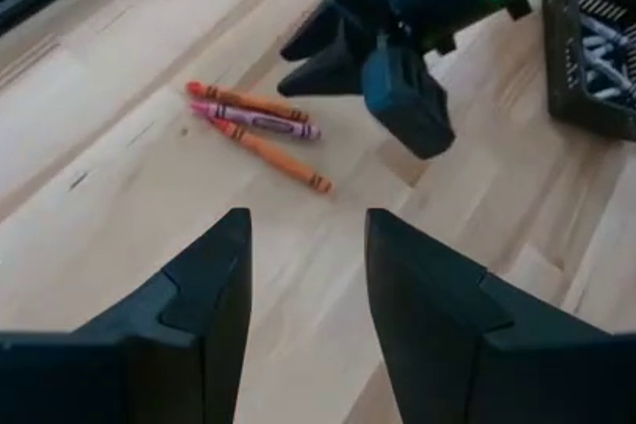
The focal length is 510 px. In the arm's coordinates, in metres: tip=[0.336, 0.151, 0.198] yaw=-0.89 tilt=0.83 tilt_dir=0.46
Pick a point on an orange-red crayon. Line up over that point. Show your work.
Orange-red crayon: pixel (272, 155)
Spot straight below the gripper: (202, 335)
Offset right in the picture ≈ 0.040 m
Offset up in the picture ≈ 0.114 m
Picture right, in the arm's axes = (cos(yaw), sin(yaw)) = (cos(-0.89), sin(-0.89)) = (0.629, -0.777)
Picture up, in the arm's axes = (-sin(yaw), cos(yaw)) = (0.777, 0.629)
Move = offset right × picture right + offset up × picture up = 0.040 × (0.629, -0.777) + 0.114 × (0.777, 0.629) = (0.114, 0.041) m
New position = tip + move = (0.336, 0.151) + (0.114, 0.041) = (0.450, 0.192) m
Length of the move = √(0.114² + 0.041²) = 0.121 m
Already lined up (within 0.02 m)? 0.121 ≥ 0.02, so no
